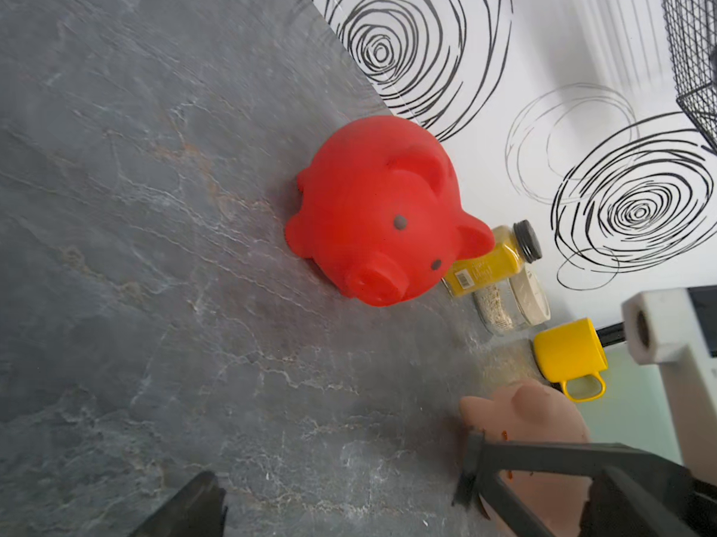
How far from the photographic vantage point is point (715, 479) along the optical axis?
0.155 m

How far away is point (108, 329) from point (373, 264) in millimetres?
116

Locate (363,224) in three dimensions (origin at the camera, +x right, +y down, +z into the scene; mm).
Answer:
(4, -22, 213)

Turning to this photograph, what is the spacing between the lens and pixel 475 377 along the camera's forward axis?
42.7 centimetres

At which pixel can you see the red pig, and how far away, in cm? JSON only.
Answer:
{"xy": [377, 209], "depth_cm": 21.0}

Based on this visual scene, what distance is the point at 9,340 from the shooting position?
0.143m

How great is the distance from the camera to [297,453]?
8.44 inches

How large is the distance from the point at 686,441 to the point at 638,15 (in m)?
0.488

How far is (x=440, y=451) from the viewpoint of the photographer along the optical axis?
320 mm

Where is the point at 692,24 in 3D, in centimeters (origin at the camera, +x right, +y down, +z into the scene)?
(37.9, -25.9, 39.7)

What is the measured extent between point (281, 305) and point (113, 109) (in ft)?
0.397

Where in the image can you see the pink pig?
(532, 426)

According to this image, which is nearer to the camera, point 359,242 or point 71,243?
point 71,243

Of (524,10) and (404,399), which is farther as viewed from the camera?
(524,10)

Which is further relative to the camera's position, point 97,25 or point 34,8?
point 97,25

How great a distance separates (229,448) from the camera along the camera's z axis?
18.7 centimetres

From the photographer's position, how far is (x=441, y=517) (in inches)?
11.53

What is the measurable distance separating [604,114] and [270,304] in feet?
1.788

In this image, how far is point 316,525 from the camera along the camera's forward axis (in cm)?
20.9
